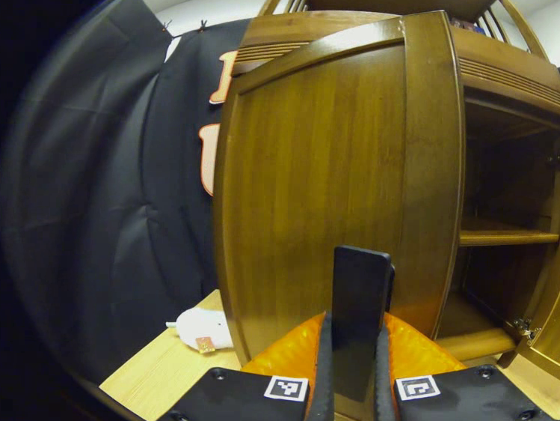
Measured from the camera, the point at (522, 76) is 17cm away.
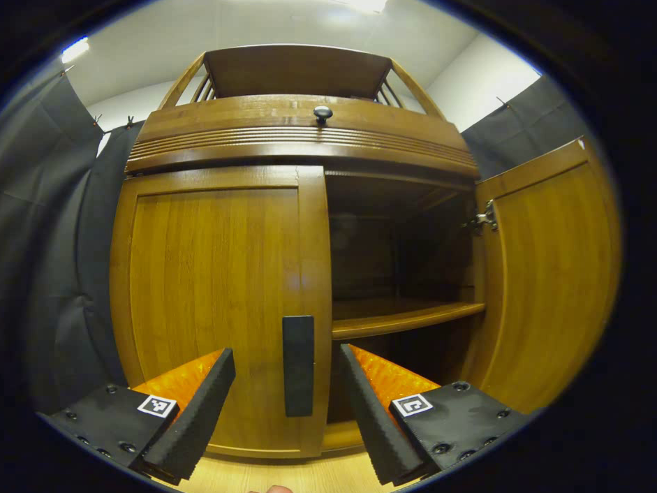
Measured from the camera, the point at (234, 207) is 24cm away.
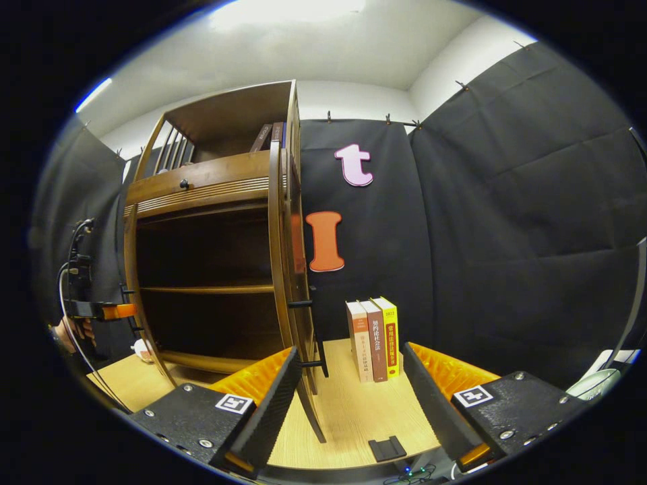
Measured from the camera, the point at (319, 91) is 177cm away.
